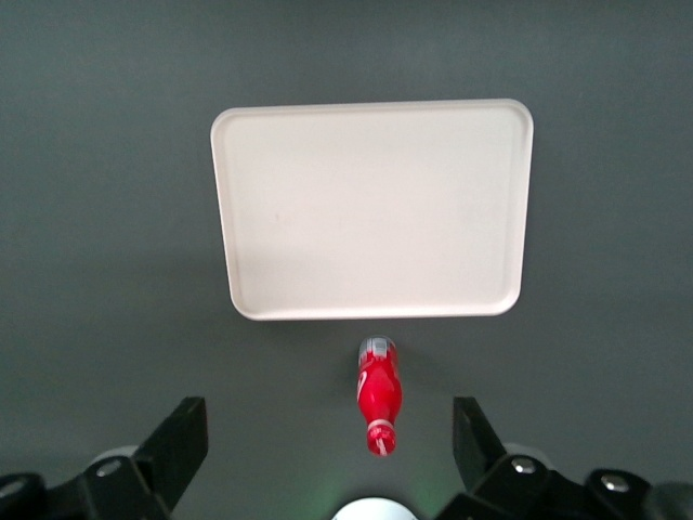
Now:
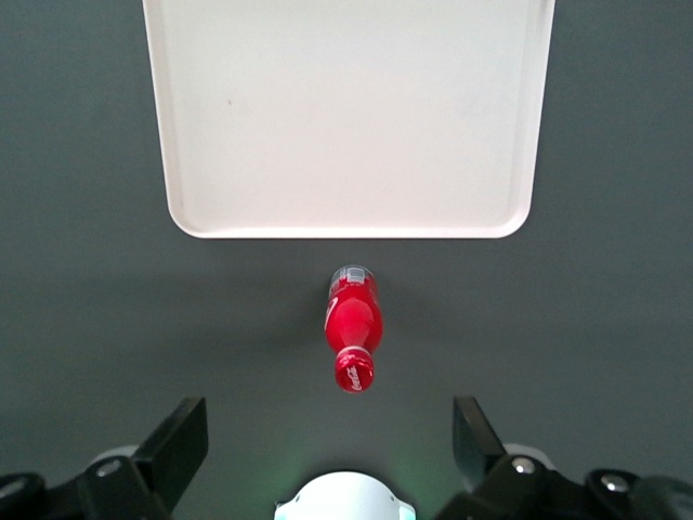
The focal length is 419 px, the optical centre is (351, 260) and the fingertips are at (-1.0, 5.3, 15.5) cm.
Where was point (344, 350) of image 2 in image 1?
[373, 423]
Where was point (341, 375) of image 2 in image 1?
[372, 445]
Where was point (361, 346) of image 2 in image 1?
[386, 419]
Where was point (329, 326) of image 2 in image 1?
[361, 398]
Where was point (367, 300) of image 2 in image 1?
[389, 374]
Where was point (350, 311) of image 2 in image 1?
[376, 386]
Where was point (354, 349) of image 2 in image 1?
[381, 423]
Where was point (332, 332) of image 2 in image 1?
[363, 404]
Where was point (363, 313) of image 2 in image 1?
[386, 389]
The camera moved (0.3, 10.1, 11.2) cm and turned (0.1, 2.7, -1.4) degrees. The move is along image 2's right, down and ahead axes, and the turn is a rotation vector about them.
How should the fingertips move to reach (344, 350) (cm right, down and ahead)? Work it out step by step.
Same point in image 1: (373, 423)
Lens distortion: small
Without the rotation = (373, 423) rotated by (-0.1, -2.7, 1.4) degrees = (349, 424)
Shift in y = 424 − 350 = 74 px
Pixels from centre = 424 − 260 = 164 px
Depth = (focal length × move down − pixels from centre × move ahead) / shift = (419 × 10.1 − 164 × 11.2) / 74 = (4231.9 − 1836.8) / 74 = 2395.1 / 74 = 32.4 cm
Right of the camera = (x − centre x) × depth / focal length = (344 − 351) × 32.4 / 419 = -0.5 cm
Down from the camera = (y − centre y) × depth / focal length = (350 − 260) × 32.4 / 419 = 7.0 cm
Offset = (right, down, depth) − fingertips = (-0.5, 7.0, 32.4) − (-1.0, 5.3, 15.5) = (0.5, 1.7, 16.9) cm
Between the fingers? no
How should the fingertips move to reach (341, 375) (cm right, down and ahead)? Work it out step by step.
Same point in image 1: (372, 445)
Lens distortion: small
Without the rotation = (372, 445) rotated by (-0.1, -2.7, 1.4) degrees = (348, 446)
Shift in y = 446 − 375 = 71 px
Pixels from centre = 446 − 260 = 186 px
Depth = (focal length × move down − pixels from centre × move ahead) / shift = (419 × 10.1 − 186 × 11.2) / 71 = (4231.9 − 2083.2) / 71 = 2148.7 / 71 = 30.3 cm
Right of the camera = (x − centre x) × depth / focal length = (341 − 351) × 30.3 / 419 = -0.7 cm
Down from the camera = (y − centre y) × depth / focal length = (375 − 260) × 30.3 / 419 = 8.3 cm
Offset = (right, down, depth) − fingertips = (-0.7, 8.3, 30.3) − (-1.0, 5.3, 15.5) = (0.3, 3.0, 14.8) cm
Between the fingers? no
